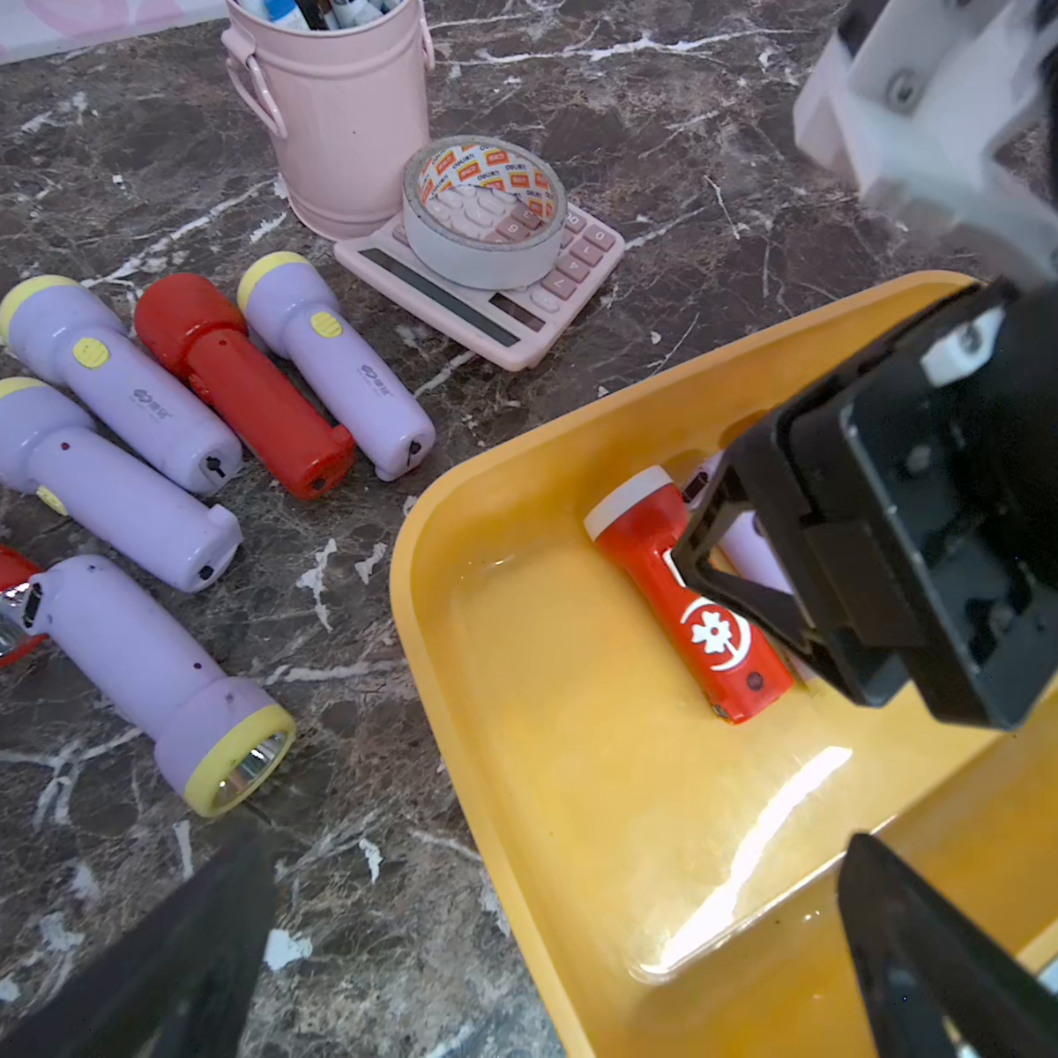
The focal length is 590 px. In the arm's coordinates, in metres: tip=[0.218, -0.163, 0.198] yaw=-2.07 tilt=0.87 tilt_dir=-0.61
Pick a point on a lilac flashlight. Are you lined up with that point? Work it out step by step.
Lilac flashlight: pixel (28, 438)
Going straight down, the gripper lands at: (506, 814)
Offset right in the picture ≈ -0.216 m
Offset up in the picture ≈ 0.145 m
Picture right, in the arm's axes = (cos(yaw), sin(yaw)) = (cos(-2.07), sin(-2.07)) = (-0.479, -0.878)
Picture up, in the arm's axes = (-sin(yaw), cos(yaw)) = (0.878, -0.479)
Move = offset right × picture right + offset up × picture up = -0.216 × (-0.479, -0.878) + 0.145 × (0.878, -0.479) = (0.231, 0.120) m
Goal = tip + move = (0.218, -0.163) + (0.231, 0.120) = (0.449, -0.043) m
Distance to move = √(0.231² + 0.120²) = 0.260 m
Lined up (within 0.02 m)? 0.260 ≥ 0.02, so no
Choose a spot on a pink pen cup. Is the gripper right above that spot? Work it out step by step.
Pink pen cup: pixel (334, 90)
Going straight down, the gripper lands at: (506, 814)
Offset right in the picture ≈ -0.093 m
Offset up in the picture ≈ 0.300 m
Picture right, in the arm's axes = (cos(yaw), sin(yaw)) = (cos(-2.07), sin(-2.07)) = (-0.479, -0.878)
Picture up, in the arm's axes = (-sin(yaw), cos(yaw)) = (0.878, -0.479)
Move = offset right × picture right + offset up × picture up = -0.093 × (-0.479, -0.878) + 0.300 × (0.878, -0.479) = (0.308, -0.062) m
Goal = tip + move = (0.218, -0.163) + (0.308, -0.062) = (0.526, -0.225) m
Distance to move = √(0.308² + (-0.062)²) = 0.314 m
Lined up (within 0.02 m)? 0.314 ≥ 0.02, so no
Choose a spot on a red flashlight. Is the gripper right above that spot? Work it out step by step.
Red flashlight: pixel (193, 328)
Going straight down, the gripper lands at: (506, 814)
Offset right in the picture ≈ -0.160 m
Offset up in the picture ≈ 0.207 m
Picture right, in the arm's axes = (cos(yaw), sin(yaw)) = (cos(-2.07), sin(-2.07)) = (-0.479, -0.878)
Picture up, in the arm's axes = (-sin(yaw), cos(yaw)) = (0.878, -0.479)
Move = offset right × picture right + offset up × picture up = -0.160 × (-0.479, -0.878) + 0.207 × (0.878, -0.479) = (0.258, 0.041) m
Goal = tip + move = (0.218, -0.163) + (0.258, 0.041) = (0.476, -0.122) m
Distance to move = √(0.258² + 0.041²) = 0.261 m
Lined up (within 0.02 m)? 0.261 ≥ 0.02, so no
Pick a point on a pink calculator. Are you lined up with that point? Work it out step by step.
Pink calculator: pixel (504, 324)
Going straight down, the gripper lands at: (506, 814)
Offset right in the picture ≈ -0.008 m
Offset up in the picture ≈ 0.229 m
Picture right, in the arm's axes = (cos(yaw), sin(yaw)) = (cos(-2.07), sin(-2.07)) = (-0.479, -0.878)
Picture up, in the arm's axes = (-sin(yaw), cos(yaw)) = (0.878, -0.479)
Move = offset right × picture right + offset up × picture up = -0.008 × (-0.479, -0.878) + 0.229 × (0.878, -0.479) = (0.205, -0.103) m
Goal = tip + move = (0.218, -0.163) + (0.205, -0.103) = (0.423, -0.266) m
Distance to move = √(0.205² + (-0.103)²) = 0.229 m
Lined up (within 0.02 m)? 0.229 ≥ 0.02, so no
